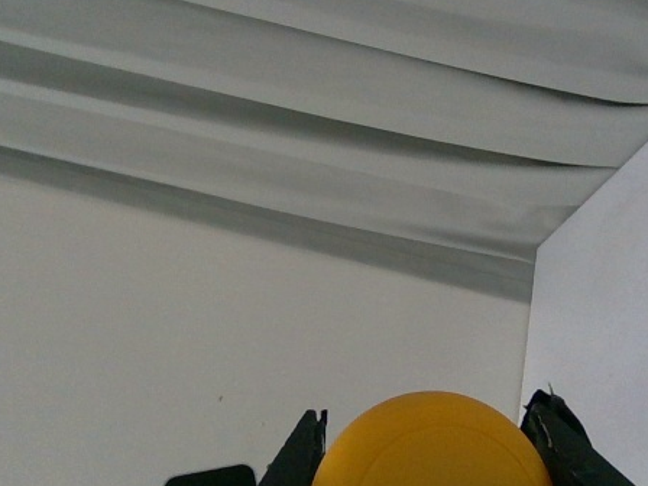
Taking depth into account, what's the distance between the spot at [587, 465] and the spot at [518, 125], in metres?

0.579 metres

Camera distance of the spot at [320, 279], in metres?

0.880 metres

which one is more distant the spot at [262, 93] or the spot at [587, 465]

the spot at [262, 93]

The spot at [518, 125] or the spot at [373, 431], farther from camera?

the spot at [518, 125]

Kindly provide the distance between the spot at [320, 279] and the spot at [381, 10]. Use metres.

0.459 metres

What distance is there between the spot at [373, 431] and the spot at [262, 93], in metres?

0.585 metres

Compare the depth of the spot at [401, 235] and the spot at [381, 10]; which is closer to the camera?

the spot at [381, 10]

